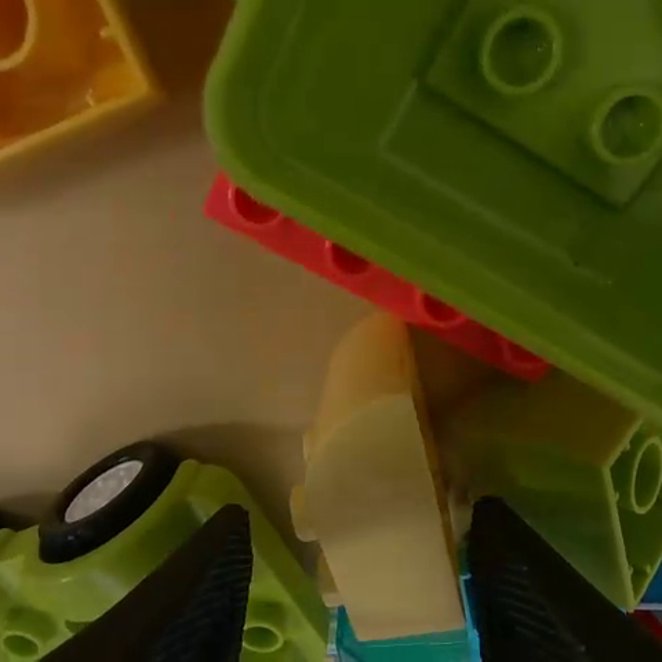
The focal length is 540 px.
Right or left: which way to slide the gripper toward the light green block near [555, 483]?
Right.
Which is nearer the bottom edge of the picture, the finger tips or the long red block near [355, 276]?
The finger tips.
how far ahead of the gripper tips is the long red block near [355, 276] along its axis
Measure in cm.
About 0.8 cm.
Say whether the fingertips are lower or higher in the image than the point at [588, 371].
Lower.
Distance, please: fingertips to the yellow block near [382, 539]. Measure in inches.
About 0.4 in.
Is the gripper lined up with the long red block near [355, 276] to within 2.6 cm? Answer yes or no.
No.
